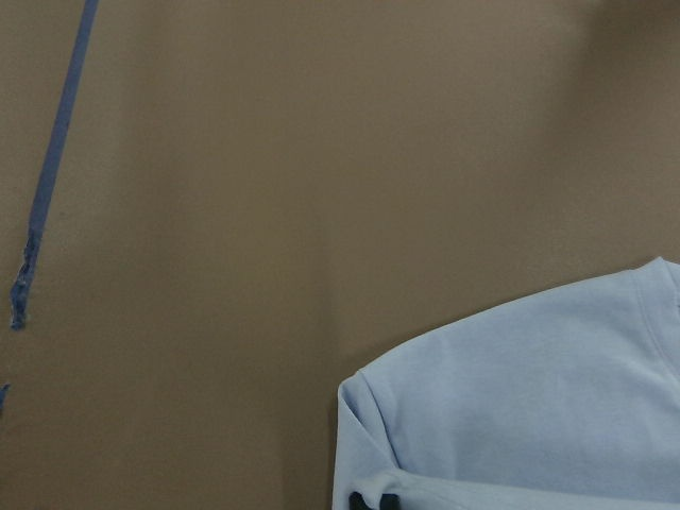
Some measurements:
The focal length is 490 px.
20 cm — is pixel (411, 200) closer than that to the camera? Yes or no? no
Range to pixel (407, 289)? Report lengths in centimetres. roughly 25.8 cm
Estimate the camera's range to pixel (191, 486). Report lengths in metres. roughly 0.226 m
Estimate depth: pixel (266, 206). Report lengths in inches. roughly 11.0 in
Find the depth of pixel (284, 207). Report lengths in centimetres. roughly 27.8 cm
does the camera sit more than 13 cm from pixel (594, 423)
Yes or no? yes
